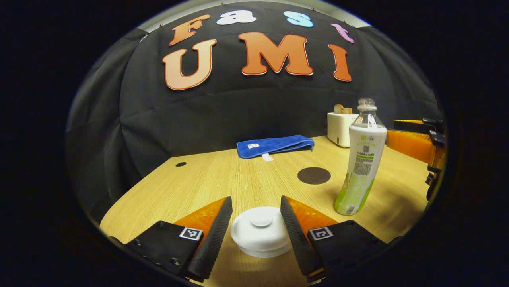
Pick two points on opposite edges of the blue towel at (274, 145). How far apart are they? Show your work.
Actual span ~ 35.5 cm
Opposite edges: (237, 150), (313, 140)
Apparent span = sqrt((313 - 237)**2 + (150 - 140)**2) = 77 px
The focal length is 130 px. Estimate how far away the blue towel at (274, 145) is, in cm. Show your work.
Depth = focal length * actual span / apparent span = 130 * 35.5 / 77 = 59.9 cm
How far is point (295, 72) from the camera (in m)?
0.49
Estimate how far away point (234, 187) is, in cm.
33.4
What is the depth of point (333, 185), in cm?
25.9
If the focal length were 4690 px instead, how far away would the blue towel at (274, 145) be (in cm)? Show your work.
Depth = focal length * actual span / apparent span = 4690 * 35.5 / 77 = 2162.3 cm
